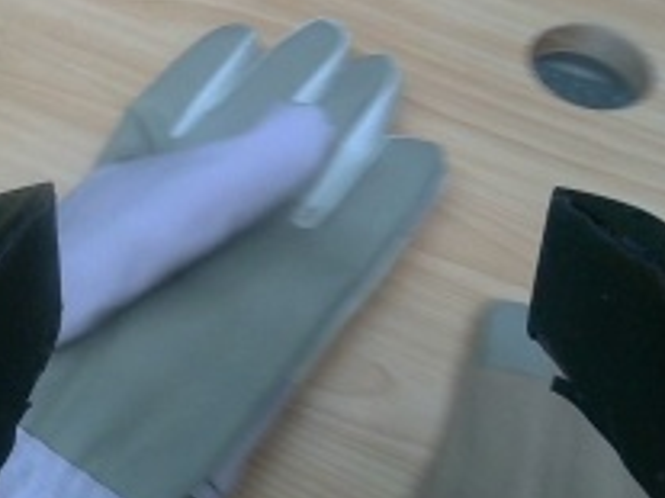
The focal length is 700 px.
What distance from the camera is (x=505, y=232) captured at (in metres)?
0.260

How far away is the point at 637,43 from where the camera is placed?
0.313 m

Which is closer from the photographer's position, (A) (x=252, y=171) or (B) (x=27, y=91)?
(A) (x=252, y=171)

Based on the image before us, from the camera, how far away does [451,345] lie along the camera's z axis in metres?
0.237

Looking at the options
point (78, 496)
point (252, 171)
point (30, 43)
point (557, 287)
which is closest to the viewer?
point (557, 287)

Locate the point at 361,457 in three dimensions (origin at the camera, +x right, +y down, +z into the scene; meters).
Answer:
(0.008, 0.062, 0.216)

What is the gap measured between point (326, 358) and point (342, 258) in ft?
0.110

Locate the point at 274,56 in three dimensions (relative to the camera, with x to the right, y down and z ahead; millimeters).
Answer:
(-23, -76, 269)

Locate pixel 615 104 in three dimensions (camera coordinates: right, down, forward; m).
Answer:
(0.111, -0.058, 0.294)

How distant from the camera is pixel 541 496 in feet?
0.658

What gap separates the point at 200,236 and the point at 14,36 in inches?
6.56

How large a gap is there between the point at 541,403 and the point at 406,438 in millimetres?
40

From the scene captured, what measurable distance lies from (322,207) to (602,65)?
151mm

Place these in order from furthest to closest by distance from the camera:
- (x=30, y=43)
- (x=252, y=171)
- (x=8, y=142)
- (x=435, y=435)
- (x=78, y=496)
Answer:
(x=30, y=43)
(x=8, y=142)
(x=435, y=435)
(x=252, y=171)
(x=78, y=496)

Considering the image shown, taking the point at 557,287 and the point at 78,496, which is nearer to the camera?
the point at 557,287

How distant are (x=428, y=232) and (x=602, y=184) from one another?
0.069 m

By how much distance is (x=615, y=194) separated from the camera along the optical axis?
0.272 m

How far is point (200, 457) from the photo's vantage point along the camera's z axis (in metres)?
0.185

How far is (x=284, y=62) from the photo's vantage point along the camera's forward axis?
266 mm

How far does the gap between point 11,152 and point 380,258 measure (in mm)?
150

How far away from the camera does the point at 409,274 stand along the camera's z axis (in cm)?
24.8

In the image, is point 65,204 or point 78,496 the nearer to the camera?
point 78,496

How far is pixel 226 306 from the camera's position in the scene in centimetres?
20.7
